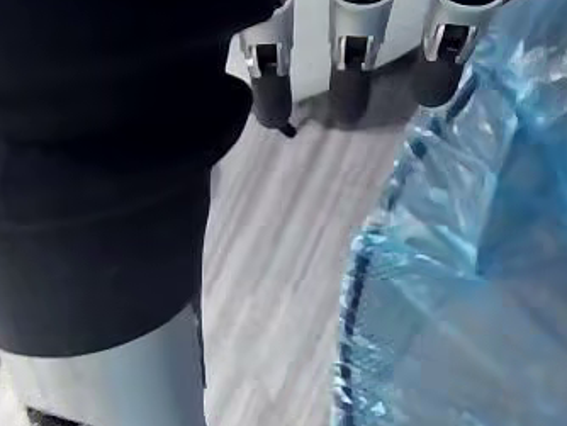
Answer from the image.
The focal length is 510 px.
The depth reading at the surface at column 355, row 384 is 22 cm.
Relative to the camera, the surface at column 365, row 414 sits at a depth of 22 cm.
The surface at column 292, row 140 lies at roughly 99 cm from the camera.
